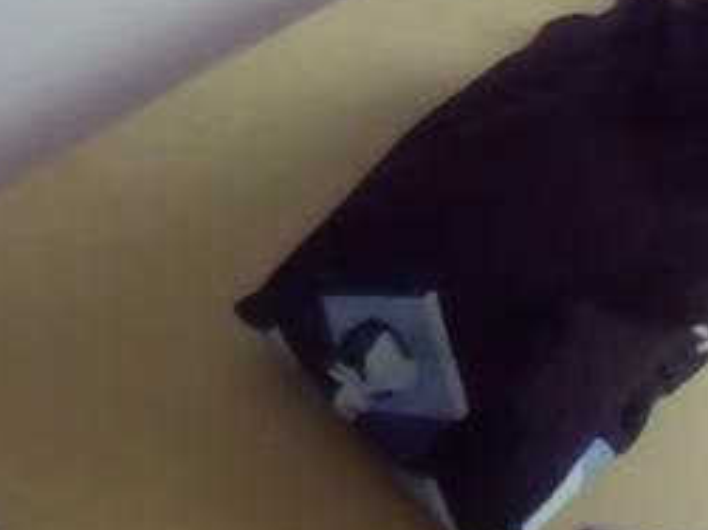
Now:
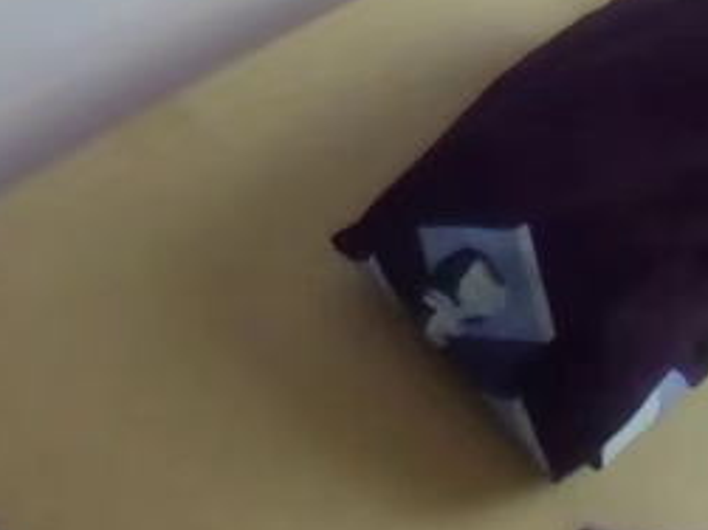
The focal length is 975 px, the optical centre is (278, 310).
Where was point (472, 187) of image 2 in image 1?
[379, 252]
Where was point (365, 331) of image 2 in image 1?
[272, 405]
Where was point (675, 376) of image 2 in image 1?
[599, 445]
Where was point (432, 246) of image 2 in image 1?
[337, 317]
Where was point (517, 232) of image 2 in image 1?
[425, 300]
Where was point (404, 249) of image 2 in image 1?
[309, 319]
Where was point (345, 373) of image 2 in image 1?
[252, 448]
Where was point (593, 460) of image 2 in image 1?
out of view
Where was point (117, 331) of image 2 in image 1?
[16, 406]
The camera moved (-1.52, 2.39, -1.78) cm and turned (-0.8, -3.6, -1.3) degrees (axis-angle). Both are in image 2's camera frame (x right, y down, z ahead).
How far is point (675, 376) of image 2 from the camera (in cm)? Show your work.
Match in image 1: (599, 445)
Lens distortion: too large to triangulate
Estimated depth ≈ 38.1 cm
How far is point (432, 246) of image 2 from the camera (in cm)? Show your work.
Match in image 1: (337, 317)
Lens distortion: small
Without the rotation = (337, 317) rotated by (0.8, 3.6, 1.3) degrees = (399, 305)
Shift in y = 305 − 246 = 59 px
Pixels from centre = 305 − 310 = -5 px
Depth = (focal length × move down − pixels from centre × move ahead) / shift = (975 × 2.39 − (-5) × (-1.78)) / 59 = (2330.25 − 8.9) / 59 = 2321.35 / 59 = 39.3 cm
